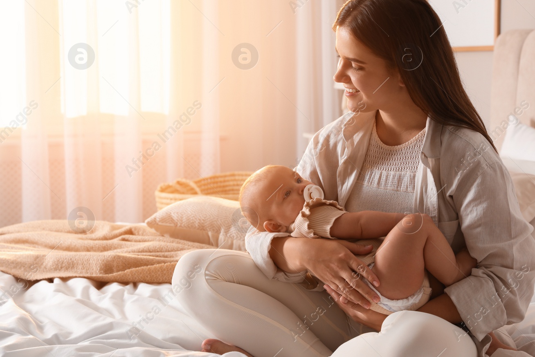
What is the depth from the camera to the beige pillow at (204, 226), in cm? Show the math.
Opposite edges: (145, 220), (244, 240)
True size parallel to the image plane ≈ 37.7 cm
Apparent size = sqrt((244 - 145)^2 + (240 - 220)^2) = 101 px
Focal length ≈ 540 px
Distance = focal length * true size / apparent size = 540 * 37.7 / 101 = 201.6 cm
